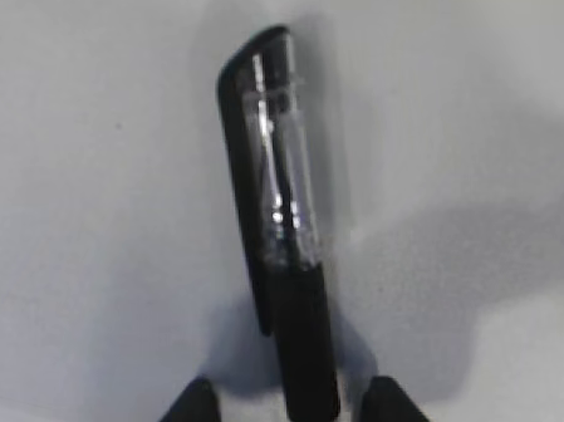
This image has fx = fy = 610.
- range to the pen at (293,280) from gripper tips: 3 centimeters
